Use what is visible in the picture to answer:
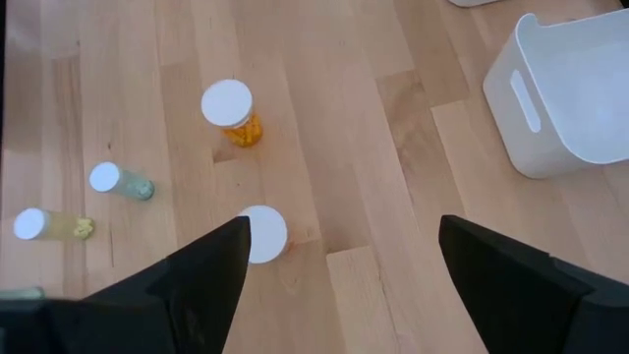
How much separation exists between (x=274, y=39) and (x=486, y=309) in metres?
0.360

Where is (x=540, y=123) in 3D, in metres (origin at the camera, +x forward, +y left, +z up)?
(0.259, -0.185, 0.045)

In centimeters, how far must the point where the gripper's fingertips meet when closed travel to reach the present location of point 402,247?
21.3

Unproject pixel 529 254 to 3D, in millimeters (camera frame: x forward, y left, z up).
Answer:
(77, -52, -19)

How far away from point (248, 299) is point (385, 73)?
27.6 cm

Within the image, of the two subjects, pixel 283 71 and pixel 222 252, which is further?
pixel 283 71

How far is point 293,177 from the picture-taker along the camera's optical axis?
32.7 centimetres

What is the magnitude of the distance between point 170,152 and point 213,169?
0.052 m

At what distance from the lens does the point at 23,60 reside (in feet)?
1.228

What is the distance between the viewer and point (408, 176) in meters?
0.322

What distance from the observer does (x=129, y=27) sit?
38.0 cm

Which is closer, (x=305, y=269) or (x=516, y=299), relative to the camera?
(x=516, y=299)

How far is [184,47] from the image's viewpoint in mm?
370

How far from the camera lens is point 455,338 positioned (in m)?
0.282

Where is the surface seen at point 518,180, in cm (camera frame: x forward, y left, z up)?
(31.5, -20.2, -0.2)

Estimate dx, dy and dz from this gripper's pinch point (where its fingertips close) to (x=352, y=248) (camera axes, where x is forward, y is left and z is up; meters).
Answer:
(0.197, -0.025, -0.049)

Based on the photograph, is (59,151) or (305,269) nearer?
(305,269)

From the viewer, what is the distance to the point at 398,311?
0.290 m

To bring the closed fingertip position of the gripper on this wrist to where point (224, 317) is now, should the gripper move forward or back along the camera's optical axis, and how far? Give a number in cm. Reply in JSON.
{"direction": "back", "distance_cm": 2.3}

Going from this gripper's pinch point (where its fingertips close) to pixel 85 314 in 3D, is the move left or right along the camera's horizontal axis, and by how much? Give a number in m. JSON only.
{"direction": "left", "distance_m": 0.041}

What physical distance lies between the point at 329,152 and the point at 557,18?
30.7 cm

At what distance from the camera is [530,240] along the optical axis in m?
0.300

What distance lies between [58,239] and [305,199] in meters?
0.231

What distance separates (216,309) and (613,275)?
1.208 feet

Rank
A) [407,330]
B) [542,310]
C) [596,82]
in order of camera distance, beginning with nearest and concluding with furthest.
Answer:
[542,310] < [407,330] < [596,82]

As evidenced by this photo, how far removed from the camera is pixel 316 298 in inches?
11.64

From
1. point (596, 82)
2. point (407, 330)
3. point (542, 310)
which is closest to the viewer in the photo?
point (542, 310)
